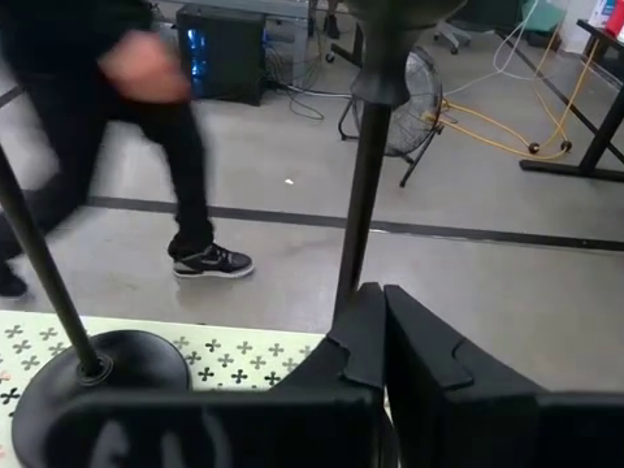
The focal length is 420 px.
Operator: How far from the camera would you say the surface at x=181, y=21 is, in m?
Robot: about 2.365 m
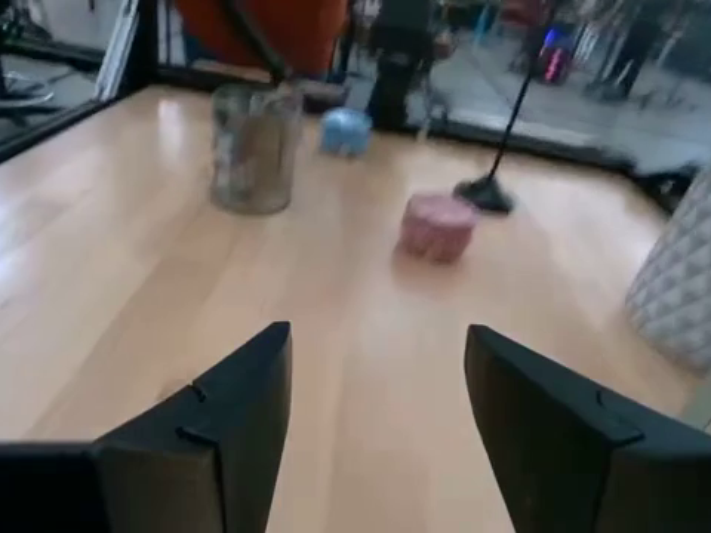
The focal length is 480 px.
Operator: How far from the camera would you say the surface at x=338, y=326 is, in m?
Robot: about 0.325 m
